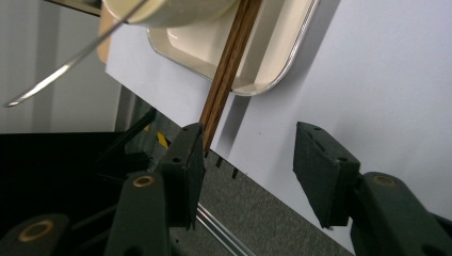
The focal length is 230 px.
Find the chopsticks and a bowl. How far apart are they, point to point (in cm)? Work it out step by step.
Chopsticks: at (229, 68), depth ~ 14.5 cm
Bowl: at (164, 11), depth ~ 12.0 cm
Gap across the image ~ 4.2 cm
Depth gap = 14.5 - 12.0 = 2.5 cm
Distance = sqrt(gap across the image**2 + depth gap**2) = sqrt(4.2**2 + 2.5**2) = 4.9 cm
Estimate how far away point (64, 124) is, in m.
1.232
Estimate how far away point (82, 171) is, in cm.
106.3
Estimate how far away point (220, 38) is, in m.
0.176
